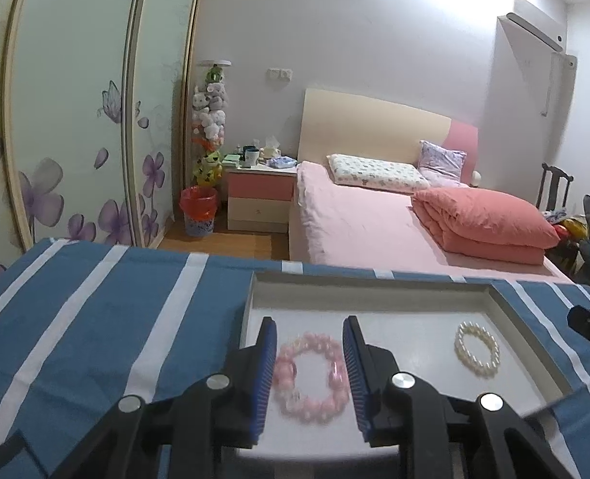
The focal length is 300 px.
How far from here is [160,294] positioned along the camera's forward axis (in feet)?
1.040

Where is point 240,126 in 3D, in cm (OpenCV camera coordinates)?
(-41.5, -84.9, 208.0)

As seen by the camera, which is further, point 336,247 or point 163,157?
point 163,157

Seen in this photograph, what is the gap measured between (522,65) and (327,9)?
188.1cm

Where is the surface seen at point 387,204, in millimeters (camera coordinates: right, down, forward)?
(519, -203, 1608)

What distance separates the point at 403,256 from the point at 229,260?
88.4 cm

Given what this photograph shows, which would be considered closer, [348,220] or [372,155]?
[348,220]

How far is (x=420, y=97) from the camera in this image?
199.7cm

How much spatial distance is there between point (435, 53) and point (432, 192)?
1386 mm

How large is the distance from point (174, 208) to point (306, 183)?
1.035m

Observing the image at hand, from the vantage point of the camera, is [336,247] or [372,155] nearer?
[336,247]

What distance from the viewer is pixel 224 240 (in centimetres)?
194.5

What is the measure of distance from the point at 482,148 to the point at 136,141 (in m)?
2.639

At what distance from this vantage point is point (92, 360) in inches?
8.44

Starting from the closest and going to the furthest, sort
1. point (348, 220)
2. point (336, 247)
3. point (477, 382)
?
point (477, 382)
point (336, 247)
point (348, 220)

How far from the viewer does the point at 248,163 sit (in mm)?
1952

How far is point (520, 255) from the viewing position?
3.740 ft

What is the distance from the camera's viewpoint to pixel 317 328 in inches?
11.71

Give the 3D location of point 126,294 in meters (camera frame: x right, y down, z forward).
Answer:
(-0.200, 0.063, 0.307)

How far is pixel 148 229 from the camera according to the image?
5.397 feet

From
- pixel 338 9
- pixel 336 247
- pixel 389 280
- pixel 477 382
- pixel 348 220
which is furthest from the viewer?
pixel 338 9

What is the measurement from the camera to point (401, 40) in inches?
70.53

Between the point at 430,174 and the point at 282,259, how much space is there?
124.9cm
